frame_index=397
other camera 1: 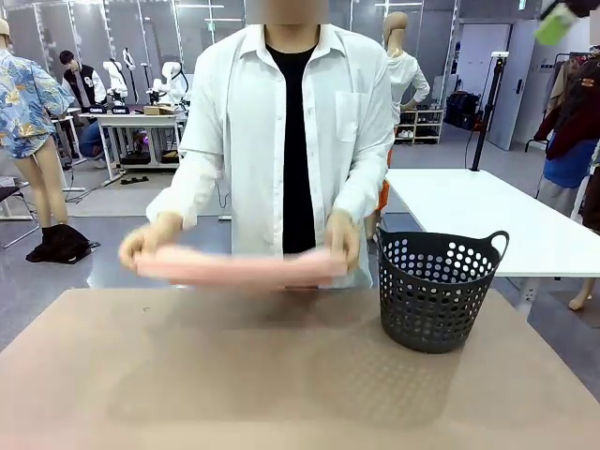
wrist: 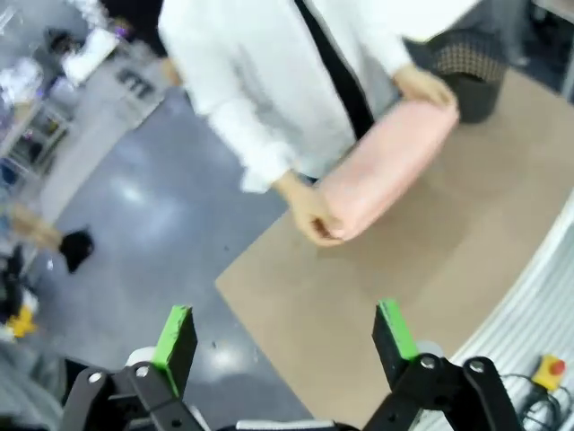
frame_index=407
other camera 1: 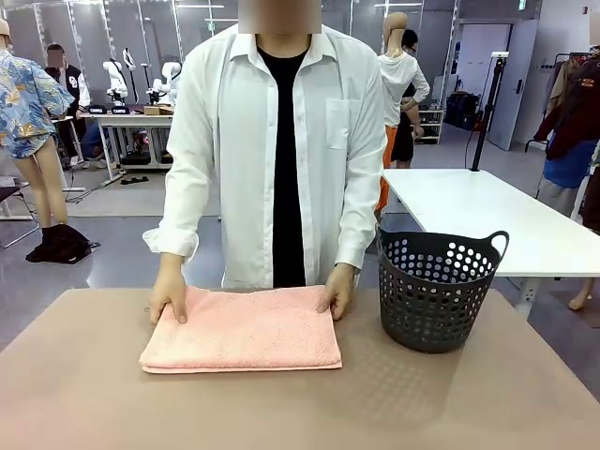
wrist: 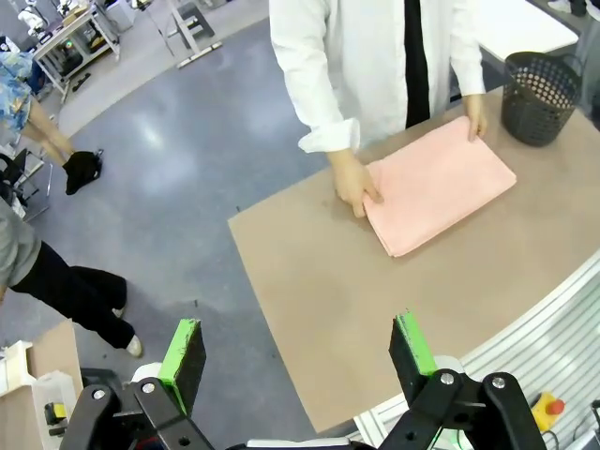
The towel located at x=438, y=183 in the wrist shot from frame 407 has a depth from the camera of 81.7 cm.
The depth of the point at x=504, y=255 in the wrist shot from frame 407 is 70.7 cm.
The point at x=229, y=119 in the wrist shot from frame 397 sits 66.9 cm from the camera.
